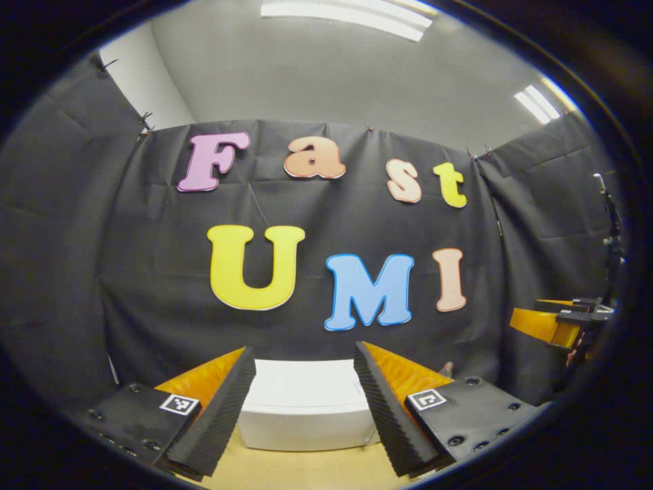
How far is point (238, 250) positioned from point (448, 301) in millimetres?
914

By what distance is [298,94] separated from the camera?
170.3cm

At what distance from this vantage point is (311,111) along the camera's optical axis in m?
1.92

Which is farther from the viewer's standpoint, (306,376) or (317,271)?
(317,271)

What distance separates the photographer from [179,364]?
0.53m

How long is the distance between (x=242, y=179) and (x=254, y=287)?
0.50 m

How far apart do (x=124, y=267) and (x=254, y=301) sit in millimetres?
542

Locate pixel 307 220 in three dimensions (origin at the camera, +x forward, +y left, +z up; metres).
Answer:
(0.821, 0.070, 0.105)

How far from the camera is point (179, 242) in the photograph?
66.4 centimetres

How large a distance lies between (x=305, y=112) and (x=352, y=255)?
2.01 meters

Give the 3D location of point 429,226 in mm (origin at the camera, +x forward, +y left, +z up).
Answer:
(934, -484, 99)

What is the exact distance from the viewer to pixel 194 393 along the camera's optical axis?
0.06 metres

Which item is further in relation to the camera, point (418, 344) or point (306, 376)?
point (418, 344)

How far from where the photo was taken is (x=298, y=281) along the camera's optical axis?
2.464 ft

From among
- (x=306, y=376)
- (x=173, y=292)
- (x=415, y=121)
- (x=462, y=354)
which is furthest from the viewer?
(x=415, y=121)

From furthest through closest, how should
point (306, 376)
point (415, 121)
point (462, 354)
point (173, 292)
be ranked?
1. point (415, 121)
2. point (462, 354)
3. point (173, 292)
4. point (306, 376)

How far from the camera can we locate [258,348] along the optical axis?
0.64m

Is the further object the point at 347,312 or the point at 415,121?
the point at 415,121

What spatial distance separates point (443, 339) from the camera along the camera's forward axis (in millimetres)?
796

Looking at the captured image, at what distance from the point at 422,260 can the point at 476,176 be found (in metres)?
0.81

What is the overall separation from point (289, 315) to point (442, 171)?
113.9cm

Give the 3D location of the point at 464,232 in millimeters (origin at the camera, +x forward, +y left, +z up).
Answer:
(960, -720, 76)

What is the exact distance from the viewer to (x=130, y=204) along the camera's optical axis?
614 mm
